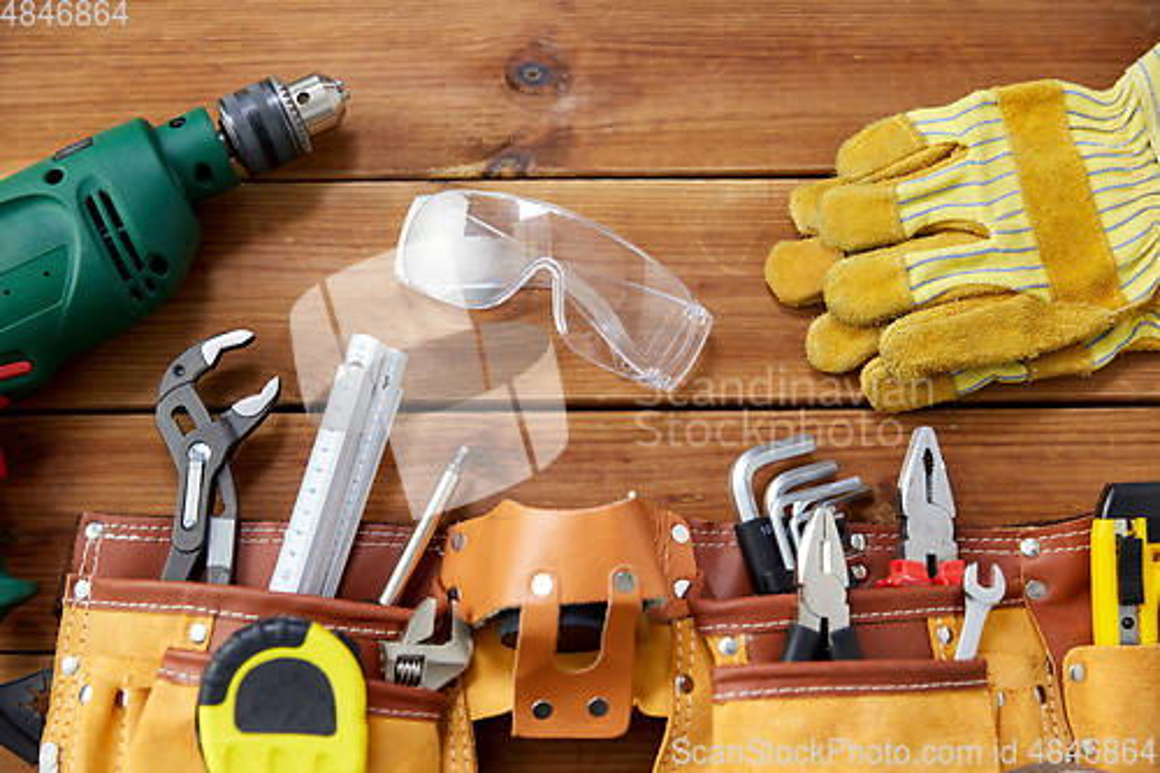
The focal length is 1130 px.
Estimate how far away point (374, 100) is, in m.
0.603
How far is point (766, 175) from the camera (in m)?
0.605
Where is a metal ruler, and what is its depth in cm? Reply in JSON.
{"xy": [342, 470], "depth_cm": 51.3}
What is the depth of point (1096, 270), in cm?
56.0
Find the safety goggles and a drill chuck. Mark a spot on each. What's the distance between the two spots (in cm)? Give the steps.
Safety goggles: at (564, 263), depth: about 58.2 cm
Drill chuck: at (279, 119), depth: about 55.0 cm
Gap across the image: about 15.3 cm
Depth gap = 58.2 - 55.0 = 3.2 cm
Distance = sqrt(gap across the image^2 + depth gap^2) = sqrt(15.3^2 + 3.2^2) = 15.6 cm
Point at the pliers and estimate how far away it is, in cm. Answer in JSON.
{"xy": [205, 460], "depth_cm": 51.4}
